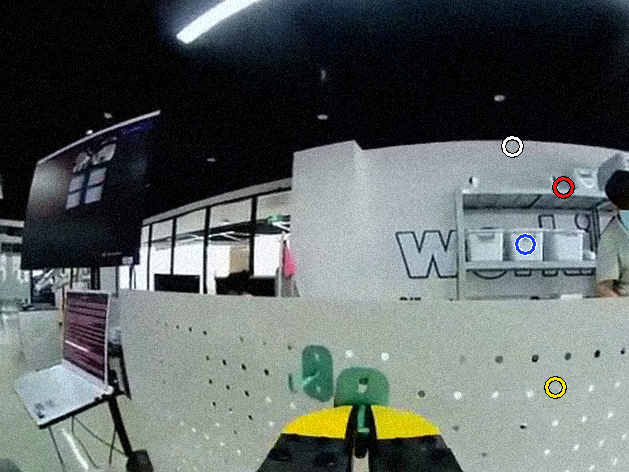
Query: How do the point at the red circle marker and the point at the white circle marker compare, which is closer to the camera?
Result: The point at the red circle marker.
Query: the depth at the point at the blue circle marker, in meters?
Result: 1.62 m.
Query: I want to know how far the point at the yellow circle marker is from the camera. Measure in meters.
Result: 0.11 m.
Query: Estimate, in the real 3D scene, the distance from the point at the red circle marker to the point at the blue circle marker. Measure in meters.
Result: 0.85 m.
